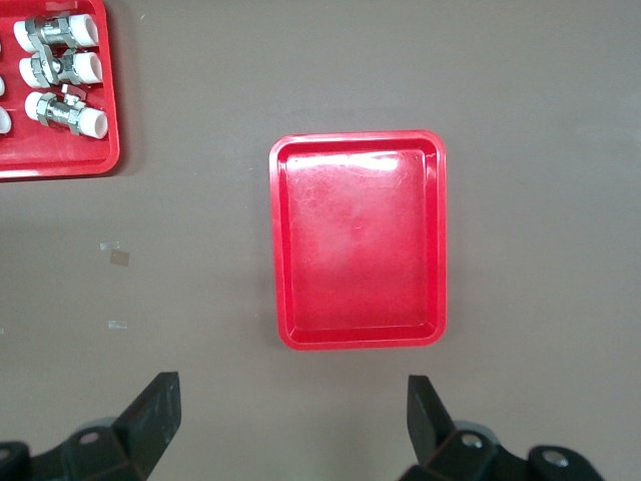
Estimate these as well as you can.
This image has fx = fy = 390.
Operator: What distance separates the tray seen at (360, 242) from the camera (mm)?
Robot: 620 mm
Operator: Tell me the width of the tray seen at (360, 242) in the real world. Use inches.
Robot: 10.4 in
